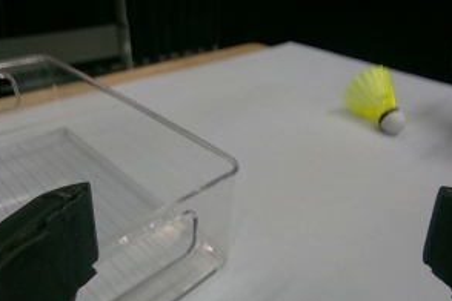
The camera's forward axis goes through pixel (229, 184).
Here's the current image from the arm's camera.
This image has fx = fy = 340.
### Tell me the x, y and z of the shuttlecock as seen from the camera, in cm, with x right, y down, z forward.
17.2, -10.2, 40.4

